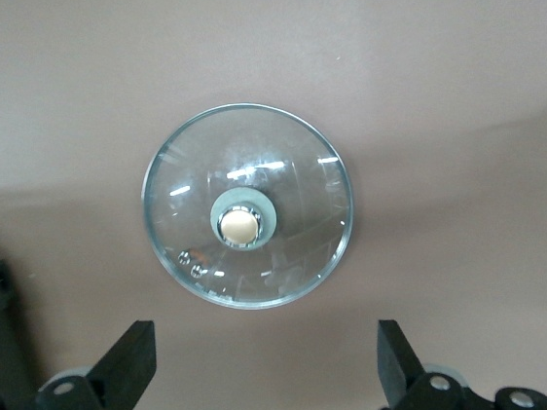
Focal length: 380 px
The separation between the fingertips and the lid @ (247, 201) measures 24 cm.
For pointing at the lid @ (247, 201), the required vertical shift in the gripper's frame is up.
